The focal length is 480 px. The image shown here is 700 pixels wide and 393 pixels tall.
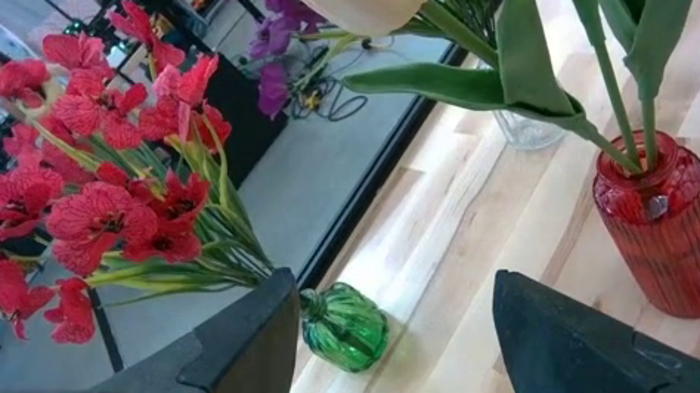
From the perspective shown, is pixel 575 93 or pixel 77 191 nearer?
pixel 77 191

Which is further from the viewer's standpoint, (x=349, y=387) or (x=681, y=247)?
(x=349, y=387)

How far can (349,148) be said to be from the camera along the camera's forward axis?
2.332 metres

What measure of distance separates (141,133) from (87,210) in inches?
1.51

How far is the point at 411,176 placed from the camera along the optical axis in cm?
53.7

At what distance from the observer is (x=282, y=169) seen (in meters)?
2.651

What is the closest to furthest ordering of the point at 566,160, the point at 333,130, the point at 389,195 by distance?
the point at 566,160 < the point at 389,195 < the point at 333,130

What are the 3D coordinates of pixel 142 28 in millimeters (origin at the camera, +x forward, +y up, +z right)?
(203, 71, -87)

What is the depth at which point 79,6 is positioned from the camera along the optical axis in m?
3.499

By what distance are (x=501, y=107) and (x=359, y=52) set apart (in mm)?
2821

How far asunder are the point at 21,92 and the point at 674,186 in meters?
0.315

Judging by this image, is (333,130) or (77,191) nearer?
(77,191)

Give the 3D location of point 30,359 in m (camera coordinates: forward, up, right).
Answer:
(3.438, -1.187, -2.322)

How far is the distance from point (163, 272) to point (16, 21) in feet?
12.870

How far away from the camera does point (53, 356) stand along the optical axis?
318.5 centimetres

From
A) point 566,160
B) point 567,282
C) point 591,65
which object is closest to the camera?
point 567,282

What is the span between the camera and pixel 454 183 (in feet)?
1.601

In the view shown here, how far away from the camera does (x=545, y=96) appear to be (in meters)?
0.161

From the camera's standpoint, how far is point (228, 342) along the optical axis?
0.231 feet

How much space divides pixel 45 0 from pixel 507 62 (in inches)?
161.79

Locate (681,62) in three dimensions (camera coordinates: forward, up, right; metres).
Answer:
(0.400, 0.113, 0.280)

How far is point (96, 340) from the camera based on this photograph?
9.605 feet

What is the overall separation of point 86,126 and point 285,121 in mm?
2840
